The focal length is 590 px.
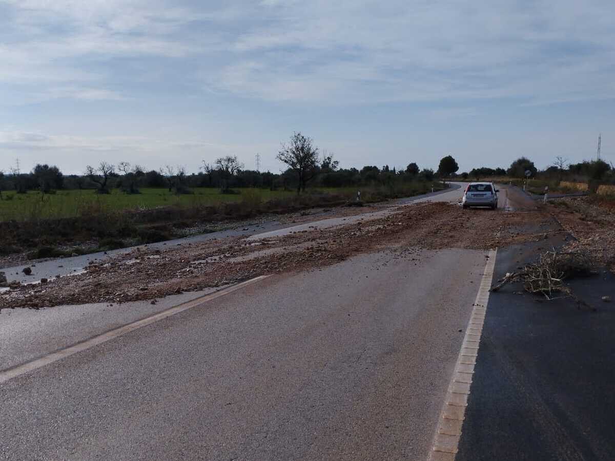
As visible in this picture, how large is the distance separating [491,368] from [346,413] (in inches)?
73.5

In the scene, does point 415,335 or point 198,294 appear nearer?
point 415,335

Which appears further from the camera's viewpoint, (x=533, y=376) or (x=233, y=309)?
(x=233, y=309)

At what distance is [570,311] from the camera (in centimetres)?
813

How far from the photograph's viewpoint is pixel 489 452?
4031mm

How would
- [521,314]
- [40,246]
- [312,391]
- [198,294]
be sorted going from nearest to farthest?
[312,391]
[521,314]
[198,294]
[40,246]

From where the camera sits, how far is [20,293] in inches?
403

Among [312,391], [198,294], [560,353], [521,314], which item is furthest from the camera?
[198,294]

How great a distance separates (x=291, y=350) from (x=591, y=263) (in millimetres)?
7081

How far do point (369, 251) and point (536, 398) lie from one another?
32.7 ft

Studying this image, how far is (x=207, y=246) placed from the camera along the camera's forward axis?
1667 centimetres

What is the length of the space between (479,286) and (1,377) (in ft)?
24.6

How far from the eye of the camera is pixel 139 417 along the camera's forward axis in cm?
466

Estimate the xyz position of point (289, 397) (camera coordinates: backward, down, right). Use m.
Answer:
(-5.05, 1.42, -0.15)

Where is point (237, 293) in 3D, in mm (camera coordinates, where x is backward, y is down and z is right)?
(-9555, 1019, -1126)

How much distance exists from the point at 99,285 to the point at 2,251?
28.4ft

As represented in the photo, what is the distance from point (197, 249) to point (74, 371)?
1050cm

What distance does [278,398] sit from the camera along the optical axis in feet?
16.5

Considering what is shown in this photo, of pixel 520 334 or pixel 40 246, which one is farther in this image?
pixel 40 246

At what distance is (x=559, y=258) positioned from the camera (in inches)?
417

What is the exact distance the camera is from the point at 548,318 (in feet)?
25.6

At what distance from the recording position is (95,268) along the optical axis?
13180 millimetres

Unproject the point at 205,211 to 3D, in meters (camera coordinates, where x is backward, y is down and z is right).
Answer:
(-29.95, -0.94, -5.13)
